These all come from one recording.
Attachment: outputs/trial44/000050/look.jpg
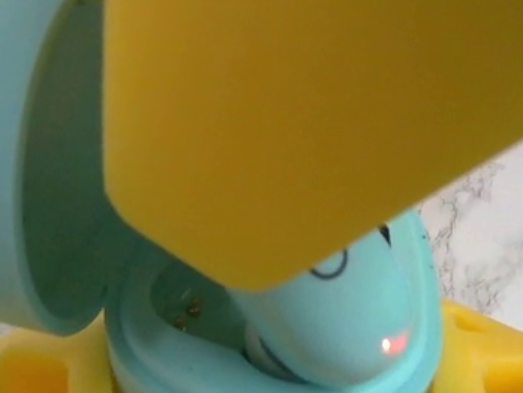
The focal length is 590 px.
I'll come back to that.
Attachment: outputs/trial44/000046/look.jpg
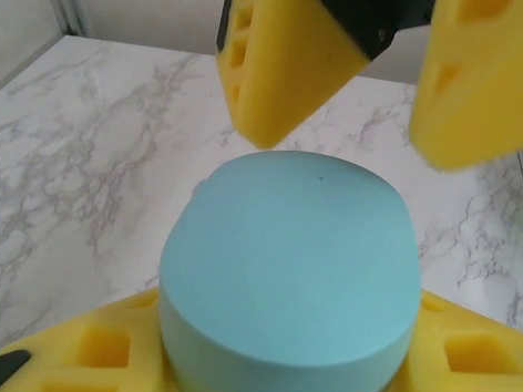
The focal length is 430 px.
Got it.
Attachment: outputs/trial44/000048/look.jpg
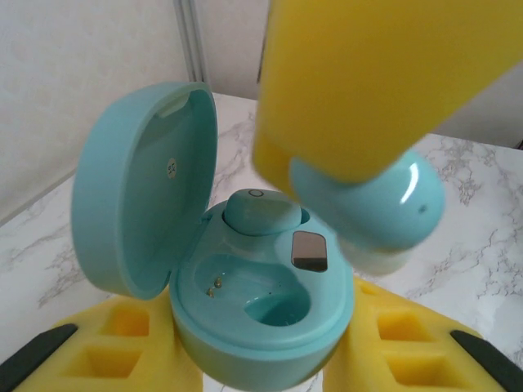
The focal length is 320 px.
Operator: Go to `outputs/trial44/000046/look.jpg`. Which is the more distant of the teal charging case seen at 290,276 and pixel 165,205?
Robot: Pixel 165,205 lies farther out.
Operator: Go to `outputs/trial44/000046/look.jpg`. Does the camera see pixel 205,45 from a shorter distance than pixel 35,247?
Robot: No
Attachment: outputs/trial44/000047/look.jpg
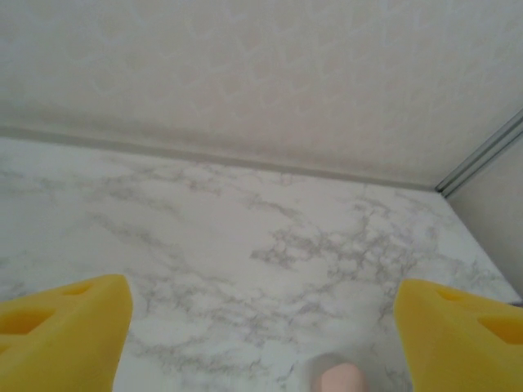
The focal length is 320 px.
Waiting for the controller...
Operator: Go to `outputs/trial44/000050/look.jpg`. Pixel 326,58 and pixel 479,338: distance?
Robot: ~5.3 cm
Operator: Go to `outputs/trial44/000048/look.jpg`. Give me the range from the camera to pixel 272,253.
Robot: Its depth is about 7.4 cm.
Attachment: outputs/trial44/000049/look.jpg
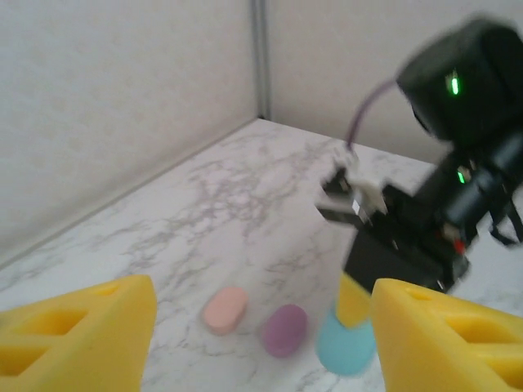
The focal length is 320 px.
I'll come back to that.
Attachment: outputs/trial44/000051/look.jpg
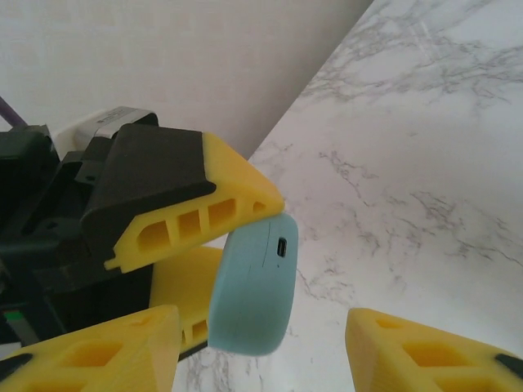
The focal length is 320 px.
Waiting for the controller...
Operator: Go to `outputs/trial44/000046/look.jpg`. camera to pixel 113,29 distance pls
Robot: 77.1 cm or so.
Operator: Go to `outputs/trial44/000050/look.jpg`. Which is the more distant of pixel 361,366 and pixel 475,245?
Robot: My answer is pixel 475,245.
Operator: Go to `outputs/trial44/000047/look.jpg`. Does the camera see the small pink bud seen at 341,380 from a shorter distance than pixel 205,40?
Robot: Yes
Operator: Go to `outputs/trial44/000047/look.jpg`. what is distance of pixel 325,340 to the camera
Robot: Looks like 37.9 cm.
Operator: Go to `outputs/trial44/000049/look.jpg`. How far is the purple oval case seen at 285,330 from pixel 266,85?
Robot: approx 69.0 cm
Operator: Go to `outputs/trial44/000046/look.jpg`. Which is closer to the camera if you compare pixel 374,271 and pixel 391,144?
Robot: Pixel 374,271, I think.
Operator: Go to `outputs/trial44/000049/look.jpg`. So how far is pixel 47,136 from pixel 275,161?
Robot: approx 41.5 cm
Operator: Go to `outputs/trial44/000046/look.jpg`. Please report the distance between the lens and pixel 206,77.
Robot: Looks like 63.7 cm.
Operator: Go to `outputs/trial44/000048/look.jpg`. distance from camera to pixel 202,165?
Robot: The depth is 9.7 cm.
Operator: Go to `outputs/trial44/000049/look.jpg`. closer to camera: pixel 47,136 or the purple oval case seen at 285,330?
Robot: The purple oval case seen at 285,330, it seems.
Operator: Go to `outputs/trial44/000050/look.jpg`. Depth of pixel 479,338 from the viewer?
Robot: Maybe 7.2 cm.
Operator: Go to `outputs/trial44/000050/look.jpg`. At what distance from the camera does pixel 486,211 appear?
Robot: Roughly 43.8 cm.
